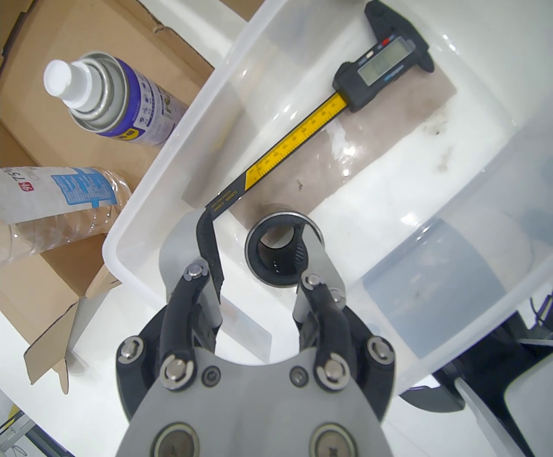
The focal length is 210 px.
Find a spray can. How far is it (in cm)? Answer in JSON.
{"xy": [112, 100], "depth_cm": 10.3}
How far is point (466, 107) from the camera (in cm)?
15.9
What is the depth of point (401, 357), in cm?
12.8
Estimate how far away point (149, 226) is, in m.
0.147
